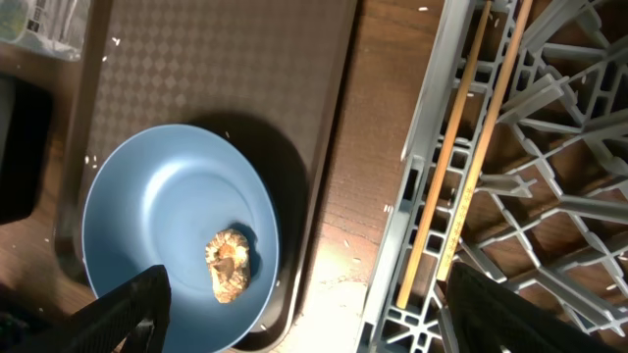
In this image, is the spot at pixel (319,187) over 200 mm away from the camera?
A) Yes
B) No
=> A) Yes
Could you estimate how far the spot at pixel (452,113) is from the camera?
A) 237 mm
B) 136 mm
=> A) 237 mm
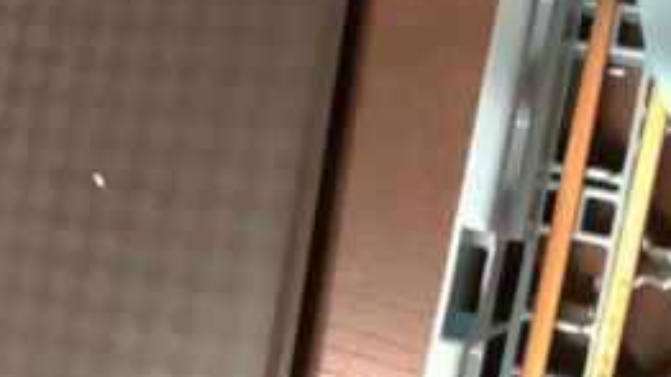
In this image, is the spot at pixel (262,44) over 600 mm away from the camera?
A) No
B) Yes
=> A) No
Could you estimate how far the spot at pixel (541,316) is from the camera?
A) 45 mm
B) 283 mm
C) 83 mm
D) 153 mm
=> B) 283 mm
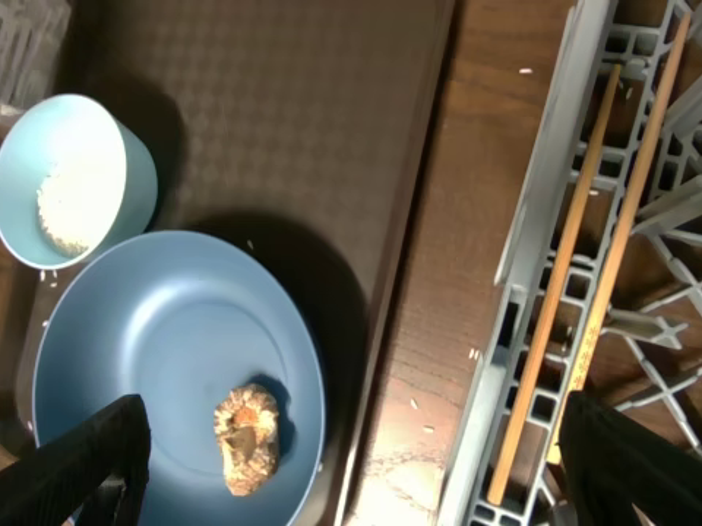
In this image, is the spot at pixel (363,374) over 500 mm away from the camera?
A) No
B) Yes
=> A) No
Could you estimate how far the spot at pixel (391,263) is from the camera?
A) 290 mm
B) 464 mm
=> A) 290 mm
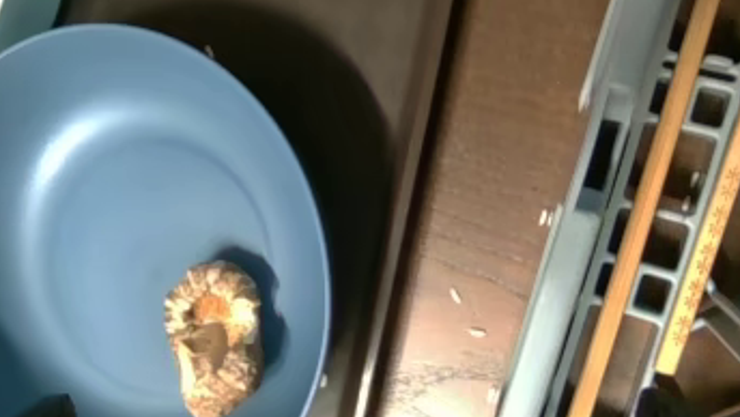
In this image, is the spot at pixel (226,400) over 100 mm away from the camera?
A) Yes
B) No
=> A) Yes
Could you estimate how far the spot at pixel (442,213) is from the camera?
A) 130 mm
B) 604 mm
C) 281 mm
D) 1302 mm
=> C) 281 mm
